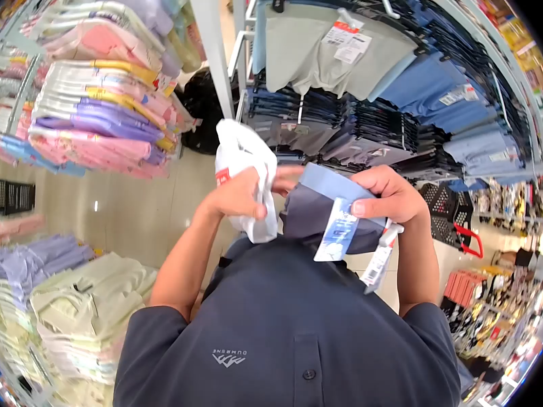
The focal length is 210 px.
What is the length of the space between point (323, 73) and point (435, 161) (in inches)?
25.65

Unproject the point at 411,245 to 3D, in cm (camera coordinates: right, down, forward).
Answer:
(21.9, 6.5, 26.7)

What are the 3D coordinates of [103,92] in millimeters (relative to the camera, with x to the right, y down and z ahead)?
(-406, -277, 333)

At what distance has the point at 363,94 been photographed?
45.4 centimetres

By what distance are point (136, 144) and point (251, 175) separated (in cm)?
38.5

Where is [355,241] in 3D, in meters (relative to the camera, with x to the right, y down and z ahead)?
(0.116, 0.052, 0.266)

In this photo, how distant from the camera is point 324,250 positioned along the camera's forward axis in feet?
0.756

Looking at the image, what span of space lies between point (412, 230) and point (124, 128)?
664 millimetres

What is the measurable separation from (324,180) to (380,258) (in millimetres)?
129

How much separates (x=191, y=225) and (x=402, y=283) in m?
0.400

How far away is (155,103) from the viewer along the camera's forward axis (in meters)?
0.509

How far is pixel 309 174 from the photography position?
9.69 inches

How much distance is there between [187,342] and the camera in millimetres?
197

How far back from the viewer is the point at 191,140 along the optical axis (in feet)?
4.097

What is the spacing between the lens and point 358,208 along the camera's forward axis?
222 mm

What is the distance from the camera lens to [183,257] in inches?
12.62

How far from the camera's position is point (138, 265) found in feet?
2.743

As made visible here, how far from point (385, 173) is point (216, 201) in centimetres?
24.3
